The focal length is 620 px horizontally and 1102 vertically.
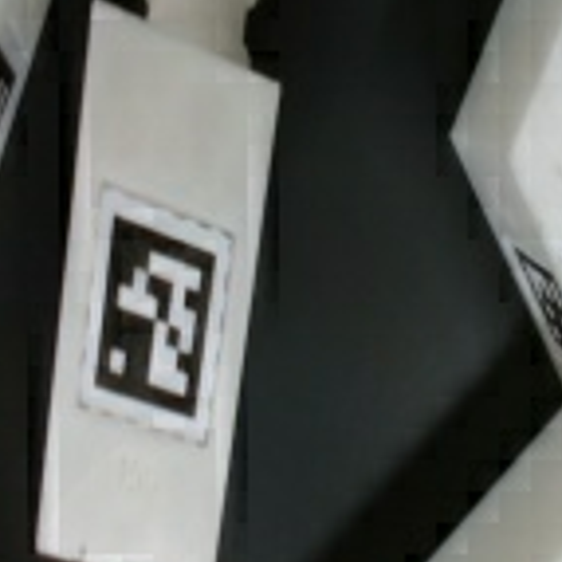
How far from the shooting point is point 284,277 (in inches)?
6.28

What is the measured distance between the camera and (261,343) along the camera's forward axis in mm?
161

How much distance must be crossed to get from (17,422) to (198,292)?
6.2 centimetres

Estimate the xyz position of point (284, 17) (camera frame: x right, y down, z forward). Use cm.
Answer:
(0.1, -3.6, 15.2)

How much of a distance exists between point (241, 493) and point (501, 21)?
3.74 inches

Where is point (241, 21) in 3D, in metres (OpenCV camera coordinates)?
(-0.008, -0.031, 0.133)

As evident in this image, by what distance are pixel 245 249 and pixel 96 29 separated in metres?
0.036

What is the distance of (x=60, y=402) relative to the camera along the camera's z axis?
12.4cm

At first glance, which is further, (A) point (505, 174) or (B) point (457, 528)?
(B) point (457, 528)

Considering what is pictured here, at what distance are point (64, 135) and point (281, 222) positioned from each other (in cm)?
5.3

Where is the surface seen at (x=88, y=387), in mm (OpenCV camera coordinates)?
(-38, 12, 125)

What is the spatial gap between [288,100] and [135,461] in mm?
62

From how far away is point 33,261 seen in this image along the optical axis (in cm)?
15.4

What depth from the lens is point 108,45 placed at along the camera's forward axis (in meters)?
0.118

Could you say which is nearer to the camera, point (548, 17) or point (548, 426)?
point (548, 17)

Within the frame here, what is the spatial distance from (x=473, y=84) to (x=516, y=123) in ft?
0.103

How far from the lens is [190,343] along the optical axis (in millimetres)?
125

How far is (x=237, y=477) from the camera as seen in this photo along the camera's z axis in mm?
165

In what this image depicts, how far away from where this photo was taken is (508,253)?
0.521ft

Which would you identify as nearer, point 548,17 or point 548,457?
point 548,17

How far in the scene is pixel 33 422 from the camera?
15.9 centimetres
